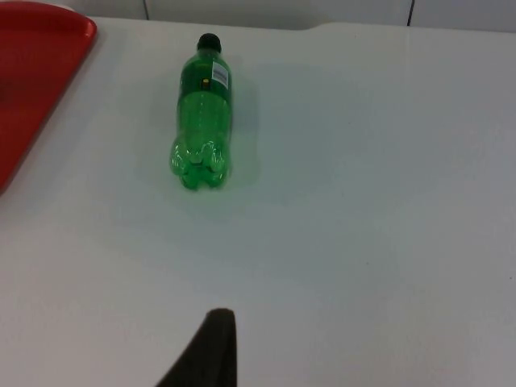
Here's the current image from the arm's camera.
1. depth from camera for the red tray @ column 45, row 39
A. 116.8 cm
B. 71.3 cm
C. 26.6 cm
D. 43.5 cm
B.
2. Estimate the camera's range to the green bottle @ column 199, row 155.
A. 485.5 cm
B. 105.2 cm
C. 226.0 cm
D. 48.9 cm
D.
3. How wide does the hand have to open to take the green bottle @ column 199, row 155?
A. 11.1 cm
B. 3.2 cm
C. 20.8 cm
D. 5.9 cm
D.
